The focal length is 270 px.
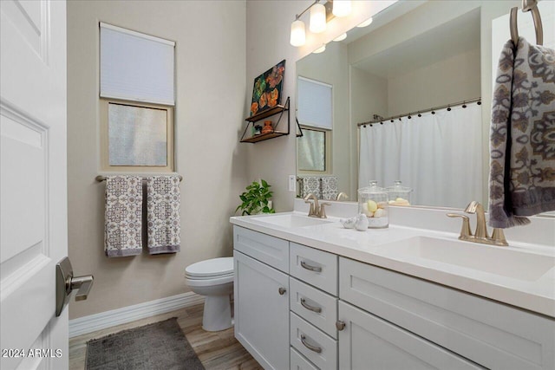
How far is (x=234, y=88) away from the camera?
268 centimetres

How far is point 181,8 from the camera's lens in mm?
2396

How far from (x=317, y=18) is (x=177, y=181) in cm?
162

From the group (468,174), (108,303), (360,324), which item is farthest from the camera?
(108,303)

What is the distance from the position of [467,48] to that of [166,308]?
2691mm

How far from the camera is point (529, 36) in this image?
38.5 inches

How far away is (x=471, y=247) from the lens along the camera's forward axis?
0.98m

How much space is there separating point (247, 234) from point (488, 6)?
5.13 ft

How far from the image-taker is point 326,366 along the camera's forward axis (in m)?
1.06

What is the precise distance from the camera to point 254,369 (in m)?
1.60

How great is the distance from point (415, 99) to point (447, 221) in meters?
0.63

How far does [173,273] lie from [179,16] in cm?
228

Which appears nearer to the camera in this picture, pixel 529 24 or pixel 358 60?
pixel 529 24

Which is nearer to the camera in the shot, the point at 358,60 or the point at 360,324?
the point at 360,324

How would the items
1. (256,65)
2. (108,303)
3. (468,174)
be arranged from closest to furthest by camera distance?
(468,174)
(108,303)
(256,65)

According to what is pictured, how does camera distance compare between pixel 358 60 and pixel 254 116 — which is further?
pixel 254 116

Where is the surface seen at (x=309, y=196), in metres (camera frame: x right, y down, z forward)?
(0.22, 0.08, 1.86)

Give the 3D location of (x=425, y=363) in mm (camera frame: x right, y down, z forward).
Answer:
(413, 499, 750)

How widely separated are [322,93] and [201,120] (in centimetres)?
118

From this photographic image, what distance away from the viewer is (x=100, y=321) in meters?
2.05

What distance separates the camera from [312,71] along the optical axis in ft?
6.38

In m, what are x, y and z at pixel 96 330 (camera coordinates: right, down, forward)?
(-1.36, 1.10, 2.02)

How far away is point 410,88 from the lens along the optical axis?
4.52 ft
